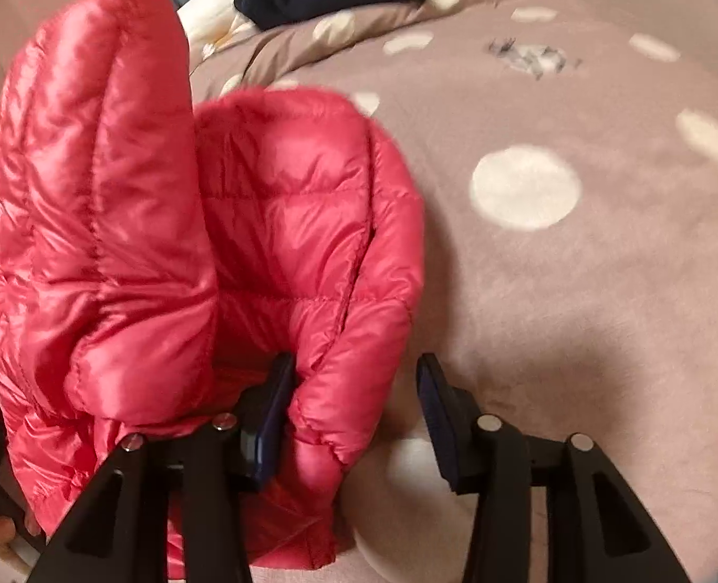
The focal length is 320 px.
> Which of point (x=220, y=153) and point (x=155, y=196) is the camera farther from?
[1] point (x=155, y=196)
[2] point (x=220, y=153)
[2]
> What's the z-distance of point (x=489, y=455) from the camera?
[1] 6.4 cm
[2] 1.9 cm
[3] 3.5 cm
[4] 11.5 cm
[1]
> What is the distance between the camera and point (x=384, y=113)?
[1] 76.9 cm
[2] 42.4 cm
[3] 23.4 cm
[3]
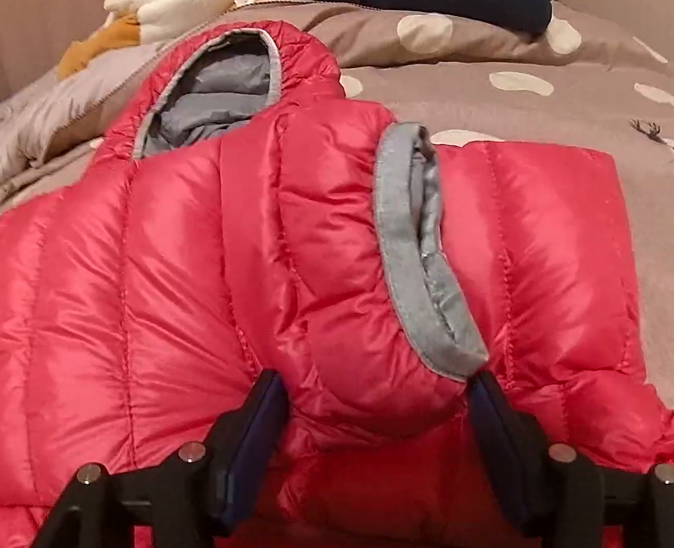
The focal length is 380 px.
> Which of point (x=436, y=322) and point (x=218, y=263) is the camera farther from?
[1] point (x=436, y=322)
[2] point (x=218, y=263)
[2]
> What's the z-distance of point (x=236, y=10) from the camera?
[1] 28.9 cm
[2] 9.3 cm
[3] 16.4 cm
[1]
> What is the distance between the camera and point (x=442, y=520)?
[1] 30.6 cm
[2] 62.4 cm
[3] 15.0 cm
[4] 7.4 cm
[4]
